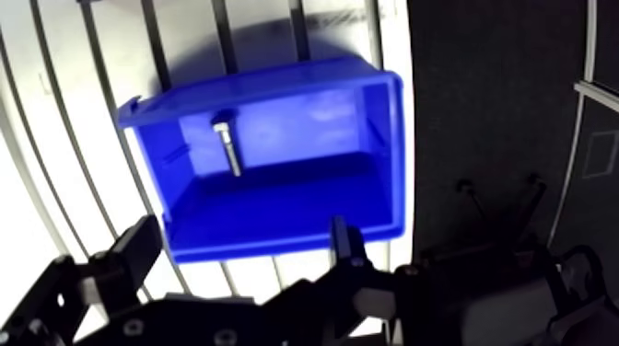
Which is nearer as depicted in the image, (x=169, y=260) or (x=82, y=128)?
(x=82, y=128)

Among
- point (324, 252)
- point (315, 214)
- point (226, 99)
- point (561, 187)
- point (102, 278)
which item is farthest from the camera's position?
point (561, 187)

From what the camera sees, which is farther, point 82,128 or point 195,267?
point 195,267

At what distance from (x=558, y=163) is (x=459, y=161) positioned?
562 mm

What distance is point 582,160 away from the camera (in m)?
1.299

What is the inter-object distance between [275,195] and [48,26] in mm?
228

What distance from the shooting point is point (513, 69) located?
1.081 m

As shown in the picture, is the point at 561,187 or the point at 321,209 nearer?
the point at 321,209

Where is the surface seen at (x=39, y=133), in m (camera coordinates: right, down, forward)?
(-0.234, -0.043, 0.243)

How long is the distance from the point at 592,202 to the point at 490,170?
81.8 centimetres

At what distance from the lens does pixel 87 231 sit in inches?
11.65

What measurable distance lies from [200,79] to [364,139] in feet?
0.412

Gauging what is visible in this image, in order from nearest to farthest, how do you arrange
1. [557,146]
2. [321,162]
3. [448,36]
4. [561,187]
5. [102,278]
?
[102,278] < [321,162] < [448,36] < [557,146] < [561,187]

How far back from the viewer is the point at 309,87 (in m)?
0.165

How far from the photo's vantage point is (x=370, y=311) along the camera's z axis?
0.391 ft

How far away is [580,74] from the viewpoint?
1.090m

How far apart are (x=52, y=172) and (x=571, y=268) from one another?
60.03 inches

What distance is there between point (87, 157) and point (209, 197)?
0.379 ft

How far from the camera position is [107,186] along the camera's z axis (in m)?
0.272

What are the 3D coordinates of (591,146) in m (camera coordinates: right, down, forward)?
(1.357, -0.170, 1.262)

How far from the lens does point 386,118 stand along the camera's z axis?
18.7 cm

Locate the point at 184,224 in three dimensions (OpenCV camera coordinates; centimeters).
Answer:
(-8.7, 3.0, 24.3)

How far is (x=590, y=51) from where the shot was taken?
101.3cm
